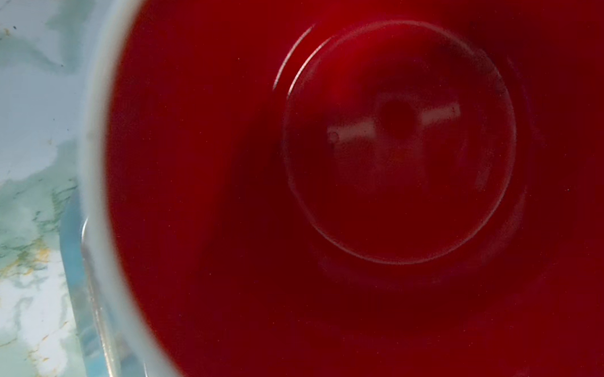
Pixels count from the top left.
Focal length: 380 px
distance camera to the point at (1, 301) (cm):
23.0
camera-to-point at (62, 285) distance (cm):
22.5
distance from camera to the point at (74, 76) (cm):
21.4
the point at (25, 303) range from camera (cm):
22.9
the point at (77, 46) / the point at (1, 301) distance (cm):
12.4
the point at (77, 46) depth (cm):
21.2
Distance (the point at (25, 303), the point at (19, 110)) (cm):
9.0
